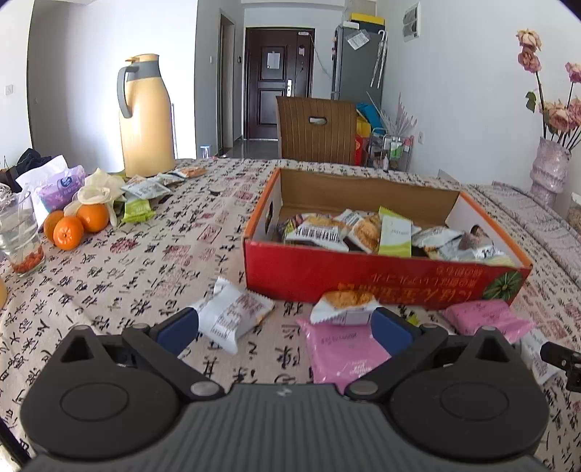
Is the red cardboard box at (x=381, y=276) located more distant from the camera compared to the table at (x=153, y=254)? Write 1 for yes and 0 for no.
0
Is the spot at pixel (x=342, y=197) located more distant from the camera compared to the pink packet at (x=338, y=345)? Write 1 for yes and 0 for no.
1
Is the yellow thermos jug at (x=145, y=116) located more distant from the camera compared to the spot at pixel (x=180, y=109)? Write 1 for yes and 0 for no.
0
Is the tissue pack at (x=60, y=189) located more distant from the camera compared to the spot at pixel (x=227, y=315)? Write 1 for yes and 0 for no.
1
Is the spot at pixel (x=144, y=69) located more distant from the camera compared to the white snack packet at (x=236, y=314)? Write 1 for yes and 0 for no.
1
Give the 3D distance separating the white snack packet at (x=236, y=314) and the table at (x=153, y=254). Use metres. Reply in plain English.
Between the white snack packet at (x=236, y=314) and the table at (x=153, y=254), the distance is 0.175 m.
